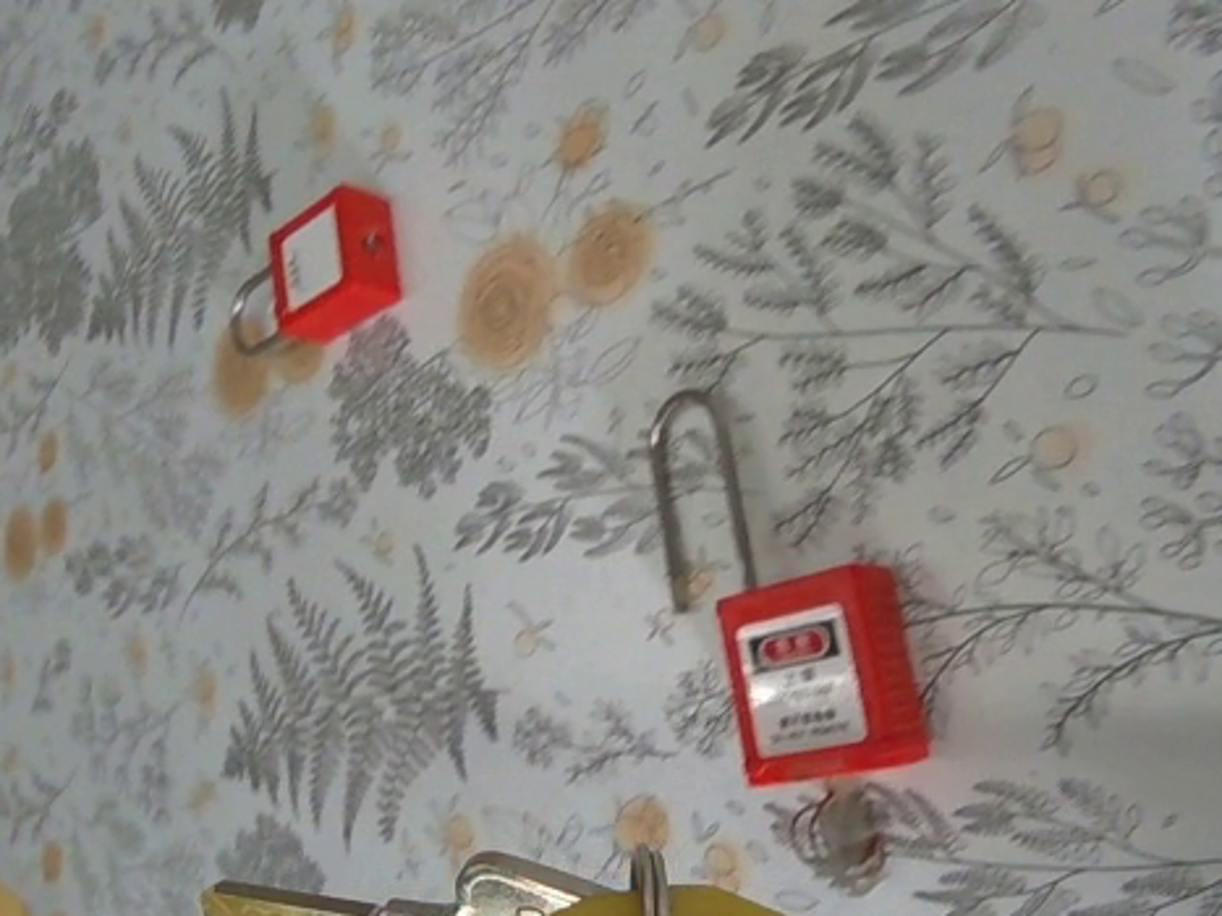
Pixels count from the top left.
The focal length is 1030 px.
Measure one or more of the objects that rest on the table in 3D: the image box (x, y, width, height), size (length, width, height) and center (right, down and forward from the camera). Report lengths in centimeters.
- red padlock: [649, 390, 283, 395], [9.2, 4.3, 2.1], [4.4, 2.9, 23.8] cm

